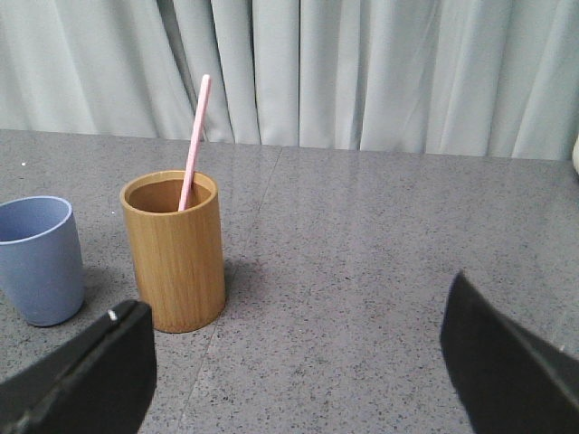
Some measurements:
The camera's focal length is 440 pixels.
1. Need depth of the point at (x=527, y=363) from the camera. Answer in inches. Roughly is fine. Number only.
3
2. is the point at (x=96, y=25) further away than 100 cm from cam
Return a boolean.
False
